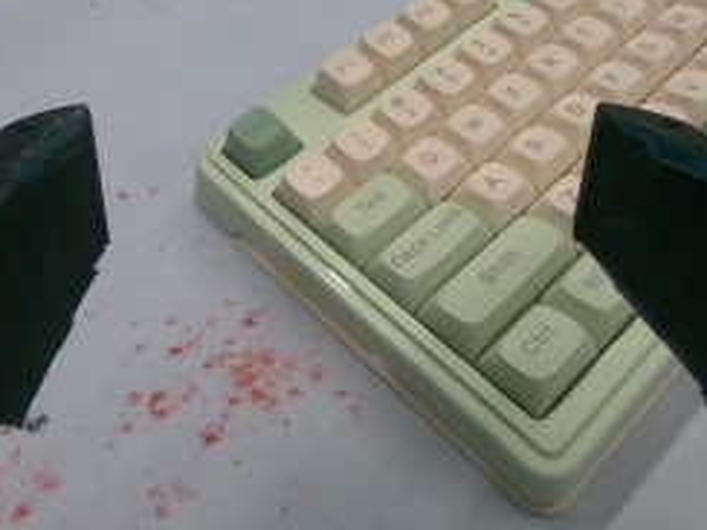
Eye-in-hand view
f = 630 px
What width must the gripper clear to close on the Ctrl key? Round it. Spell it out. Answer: Two centimetres
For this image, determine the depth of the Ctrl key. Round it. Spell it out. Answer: Fourteen centimetres
